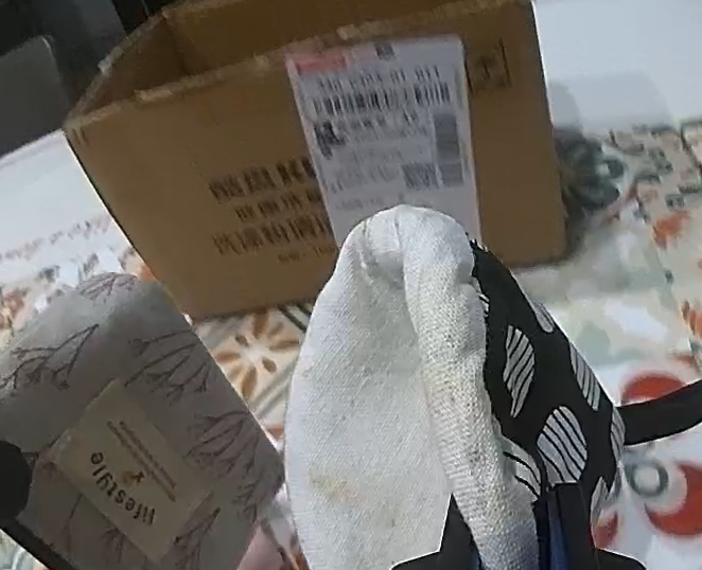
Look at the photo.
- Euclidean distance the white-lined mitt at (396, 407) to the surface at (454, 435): 36 mm
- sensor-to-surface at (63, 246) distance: 549 mm
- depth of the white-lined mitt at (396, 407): 135 mm
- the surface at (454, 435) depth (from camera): 100 mm
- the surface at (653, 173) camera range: 362 mm
